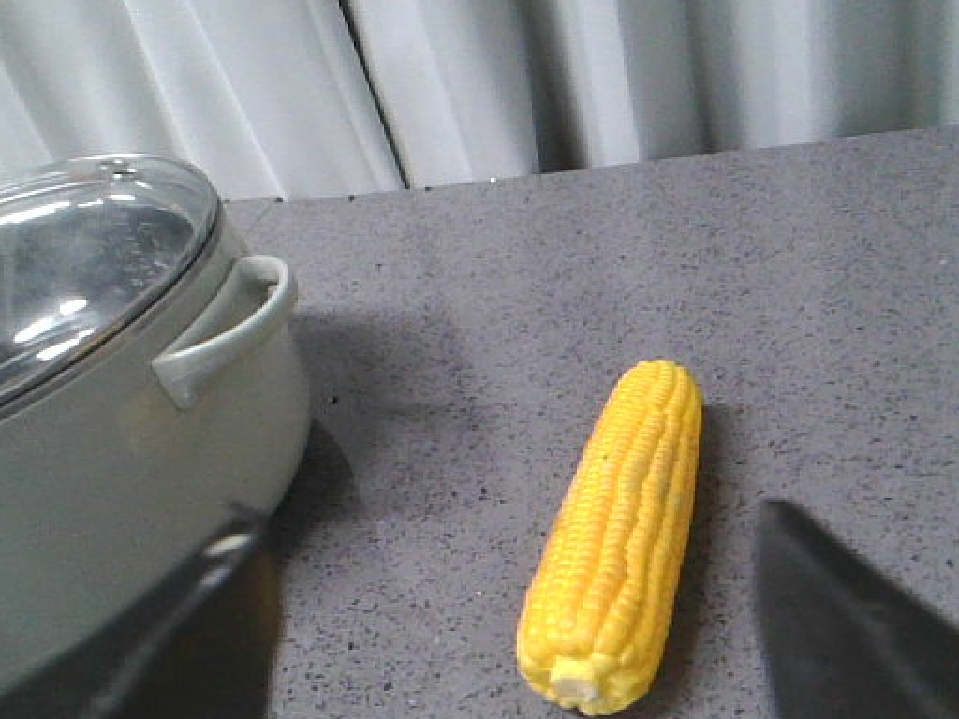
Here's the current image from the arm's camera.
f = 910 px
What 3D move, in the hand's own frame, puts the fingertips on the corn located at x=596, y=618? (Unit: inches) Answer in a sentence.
It's 1 in to the right, 5 in down and 6 in forward.
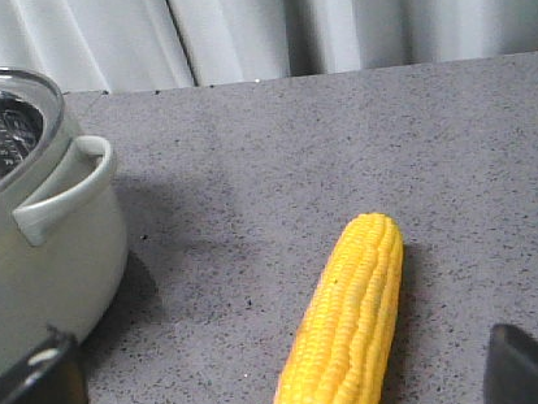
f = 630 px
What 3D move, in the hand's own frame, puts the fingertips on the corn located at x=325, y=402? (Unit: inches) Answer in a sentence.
It's 1 in to the right, 5 in down and 6 in forward.
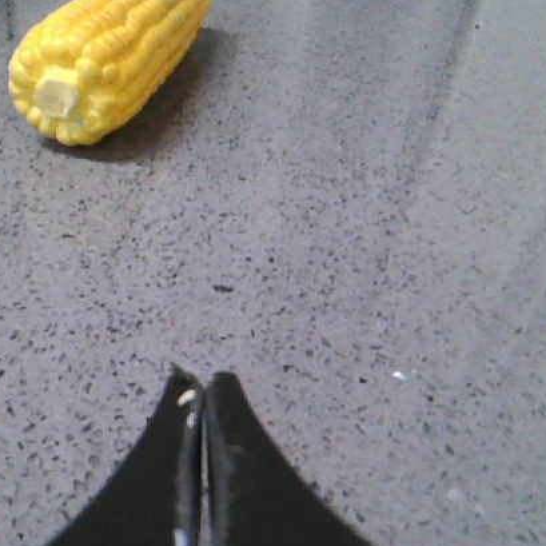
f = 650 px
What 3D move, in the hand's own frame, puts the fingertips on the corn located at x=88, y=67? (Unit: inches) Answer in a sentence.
It's 2 in to the left, 2 in up and 5 in forward.
